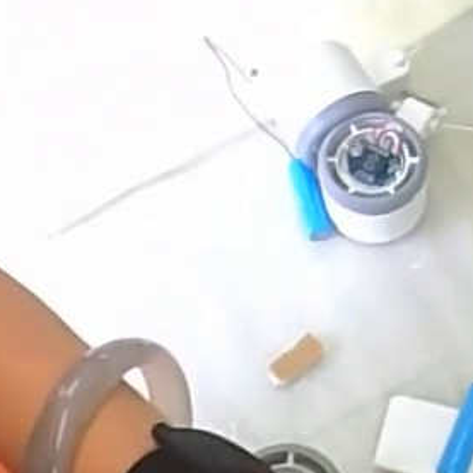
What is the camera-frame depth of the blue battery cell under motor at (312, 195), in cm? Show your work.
Edge pixels: (293, 158), (323, 240)
Actual size across the line of sight ≈ 5.0 cm
Size in pixels = sqrt((323 - 293)^2 + (240 - 158)^2) = 87 px
Focal length ≈ 960 px
Depth = focal length * actual size / size in pixels = 960 * 5.0 / 87 = 55.2 cm
